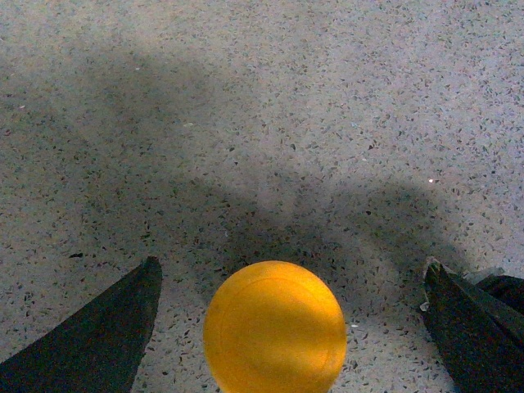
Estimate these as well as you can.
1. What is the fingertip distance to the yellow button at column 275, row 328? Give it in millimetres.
Roughly 24mm.
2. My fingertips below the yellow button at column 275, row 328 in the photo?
No.
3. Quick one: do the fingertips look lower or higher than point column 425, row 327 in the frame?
Higher.
